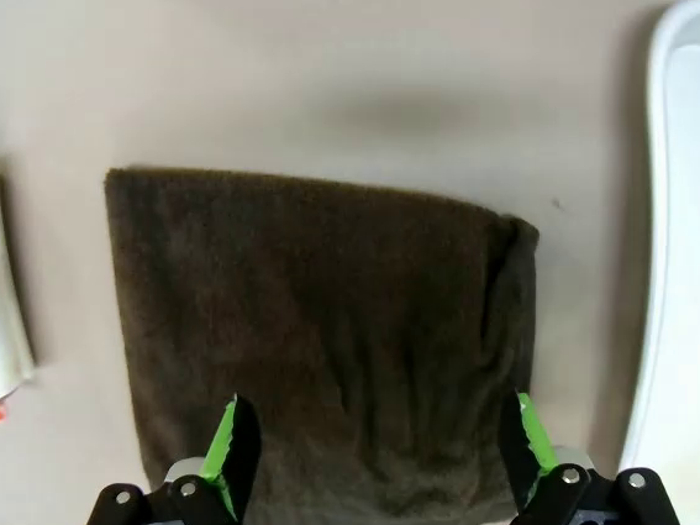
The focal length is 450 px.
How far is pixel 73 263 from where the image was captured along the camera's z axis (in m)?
0.182

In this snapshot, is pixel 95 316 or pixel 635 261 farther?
pixel 95 316

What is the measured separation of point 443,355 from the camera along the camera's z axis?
0.163 m

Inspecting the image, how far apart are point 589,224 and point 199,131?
0.155 meters

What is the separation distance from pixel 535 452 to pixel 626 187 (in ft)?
0.376

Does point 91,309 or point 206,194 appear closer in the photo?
point 206,194

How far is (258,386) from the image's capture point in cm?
17.3

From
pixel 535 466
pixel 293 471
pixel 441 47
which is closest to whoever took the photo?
pixel 535 466

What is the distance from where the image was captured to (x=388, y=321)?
0.163m

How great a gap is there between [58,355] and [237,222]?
0.418ft

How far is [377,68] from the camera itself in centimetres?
15.4

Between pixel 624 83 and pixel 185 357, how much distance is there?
20.9cm

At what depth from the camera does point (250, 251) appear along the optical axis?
0.539 ft

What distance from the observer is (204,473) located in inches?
3.95

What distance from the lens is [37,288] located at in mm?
188

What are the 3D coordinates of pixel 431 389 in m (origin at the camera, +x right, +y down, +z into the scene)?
(0.031, 0.049, 0.167)

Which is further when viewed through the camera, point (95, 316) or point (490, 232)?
point (95, 316)

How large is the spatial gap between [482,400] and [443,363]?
23 mm

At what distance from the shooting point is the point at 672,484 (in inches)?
6.77

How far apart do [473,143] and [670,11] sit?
0.308ft

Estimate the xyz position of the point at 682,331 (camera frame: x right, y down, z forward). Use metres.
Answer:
(0.144, 0.029, 0.156)

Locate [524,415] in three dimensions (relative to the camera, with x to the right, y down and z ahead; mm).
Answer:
(47, 42, 112)

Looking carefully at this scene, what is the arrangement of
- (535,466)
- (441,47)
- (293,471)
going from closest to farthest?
(535,466)
(441,47)
(293,471)
